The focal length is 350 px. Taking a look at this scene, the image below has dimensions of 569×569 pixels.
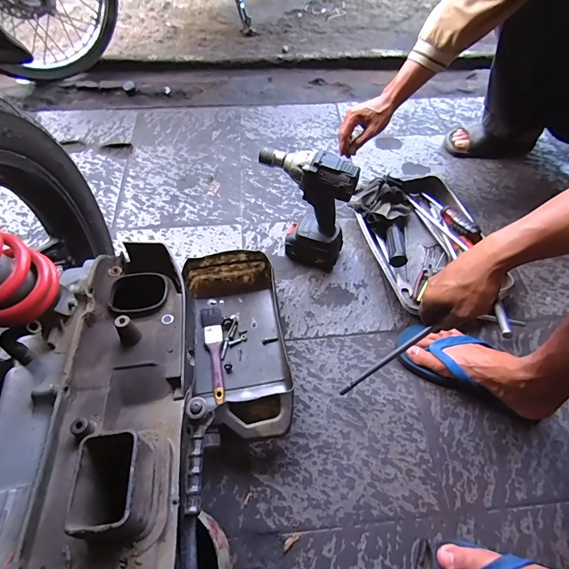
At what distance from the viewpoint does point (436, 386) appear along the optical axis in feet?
2.056

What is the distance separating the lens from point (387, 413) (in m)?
0.603

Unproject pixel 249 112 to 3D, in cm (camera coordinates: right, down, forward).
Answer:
(-10.7, -52.9, 105.7)

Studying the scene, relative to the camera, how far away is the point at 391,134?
1002 mm

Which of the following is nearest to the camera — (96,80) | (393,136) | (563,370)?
(563,370)

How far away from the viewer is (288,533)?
51.3cm

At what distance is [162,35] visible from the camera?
140.3 cm

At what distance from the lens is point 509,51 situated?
2.402 ft

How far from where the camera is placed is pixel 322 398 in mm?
614

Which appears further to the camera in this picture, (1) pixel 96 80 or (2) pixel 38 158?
(1) pixel 96 80

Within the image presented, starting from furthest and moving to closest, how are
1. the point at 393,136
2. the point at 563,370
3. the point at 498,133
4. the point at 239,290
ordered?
the point at 393,136 → the point at 498,133 → the point at 239,290 → the point at 563,370

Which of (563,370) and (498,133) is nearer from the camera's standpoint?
(563,370)

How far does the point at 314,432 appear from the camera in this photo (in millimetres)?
585

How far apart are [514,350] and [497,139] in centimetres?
57.0

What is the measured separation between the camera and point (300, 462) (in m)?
0.561

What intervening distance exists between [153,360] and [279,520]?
36.7 centimetres

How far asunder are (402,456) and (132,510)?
1.587 ft

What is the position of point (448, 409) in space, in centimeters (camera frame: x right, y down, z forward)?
(28.8, 21.8, 60.7)

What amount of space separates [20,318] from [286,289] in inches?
20.00

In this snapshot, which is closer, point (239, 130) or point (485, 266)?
point (485, 266)

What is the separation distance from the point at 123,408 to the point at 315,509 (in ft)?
1.239

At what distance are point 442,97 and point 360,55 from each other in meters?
0.408

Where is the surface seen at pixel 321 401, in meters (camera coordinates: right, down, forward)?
(0.065, 0.205, 0.611)
